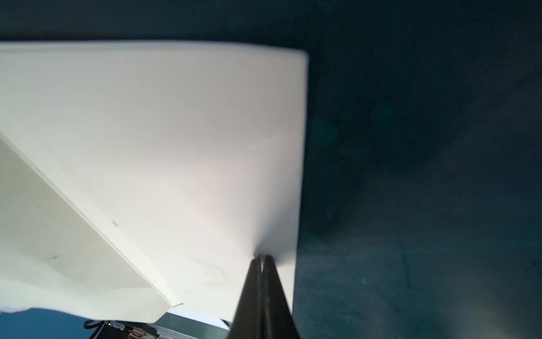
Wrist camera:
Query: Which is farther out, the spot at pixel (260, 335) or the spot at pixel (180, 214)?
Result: the spot at pixel (180, 214)
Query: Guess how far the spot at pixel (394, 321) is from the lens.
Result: roughly 12.0 centimeters
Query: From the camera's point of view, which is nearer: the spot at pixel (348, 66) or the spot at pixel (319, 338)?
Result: the spot at pixel (348, 66)
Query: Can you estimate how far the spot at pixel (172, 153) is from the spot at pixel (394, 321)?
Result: roughly 13.2 centimeters
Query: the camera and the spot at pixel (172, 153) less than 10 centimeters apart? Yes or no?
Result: yes
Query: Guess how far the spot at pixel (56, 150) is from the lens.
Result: roughly 7.3 centimeters
